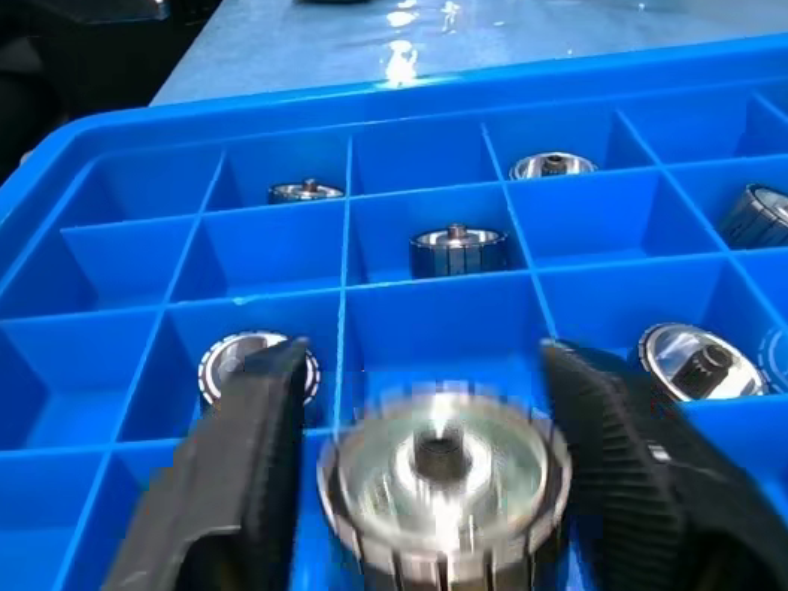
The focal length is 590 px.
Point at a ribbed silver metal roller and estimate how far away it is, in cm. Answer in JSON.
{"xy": [445, 487], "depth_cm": 7.8}
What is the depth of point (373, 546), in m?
0.074
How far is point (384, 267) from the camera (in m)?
0.208
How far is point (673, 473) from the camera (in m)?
0.066
